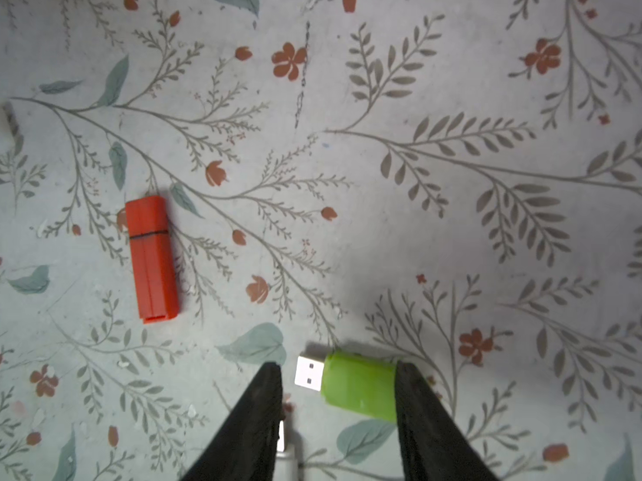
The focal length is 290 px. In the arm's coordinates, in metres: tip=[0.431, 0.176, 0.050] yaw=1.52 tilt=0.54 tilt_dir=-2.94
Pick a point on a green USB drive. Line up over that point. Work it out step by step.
Green USB drive: at (353, 386)
Going straight down, the gripper lands at: (351, 343)
Error right in the image ≈ 0.002 m
Error up in the image ≈ -0.014 m
Image right, in the arm's axes = (cos(yaw), sin(yaw)) = (cos(1.52), sin(1.52)) = (0.051, 0.999)
Image up, in the arm's axes = (-sin(yaw), cos(yaw)) = (-0.999, 0.051)
Move = error right × image right + error up × image up = 0.002 × (0.051, 0.999) + (-0.014) × (-0.999, 0.051) = (0.014, 0.001) m
Target = tip + move = (0.431, 0.176) + (0.014, 0.001) = (0.445, 0.177) m
Length of the move = √(0.014² + 0.001²) = 0.014 m
Already lined up (within 0.02 m)? 0.014 < 0.02, so yes
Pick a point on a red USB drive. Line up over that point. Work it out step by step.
Red USB drive: at (151, 258)
Going straight down, the gripper lands at: (351, 343)
Error right in the image ≈ -0.094 m
Error up in the image ≈ 0.033 m
Image right, in the arm's axes = (cos(yaw), sin(yaw)) = (cos(1.52), sin(1.52)) = (0.051, 0.999)
Image up, in the arm's axes = (-sin(yaw), cos(yaw)) = (-0.999, 0.051)
Move = error right × image right + error up × image up = -0.094 × (0.051, 0.999) + 0.033 × (-0.999, 0.051) = (-0.038, -0.092) m
Target = tip + move = (0.431, 0.176) + (-0.038, -0.092) = (0.393, 0.084) m
Length of the move = √((-0.038)² + (-0.092)²) = 0.100 m
Already lined up (within 0.02 m)? 0.100 ≥ 0.02, so no
